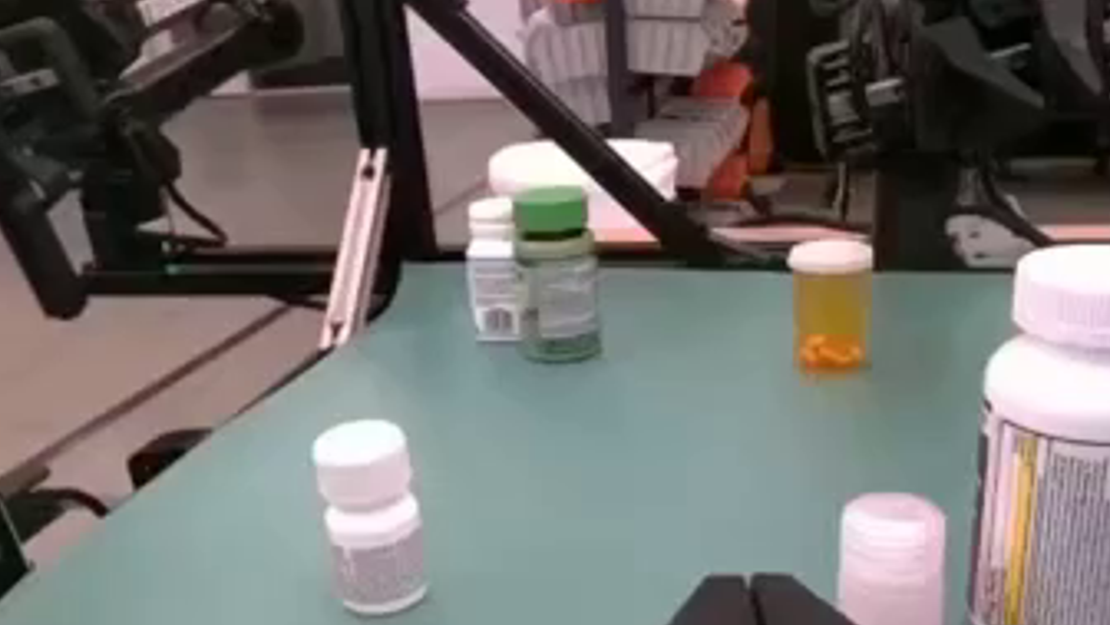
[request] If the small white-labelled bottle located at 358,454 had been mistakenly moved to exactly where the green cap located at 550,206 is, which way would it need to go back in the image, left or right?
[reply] left
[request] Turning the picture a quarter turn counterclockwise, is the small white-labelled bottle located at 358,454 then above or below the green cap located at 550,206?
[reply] below
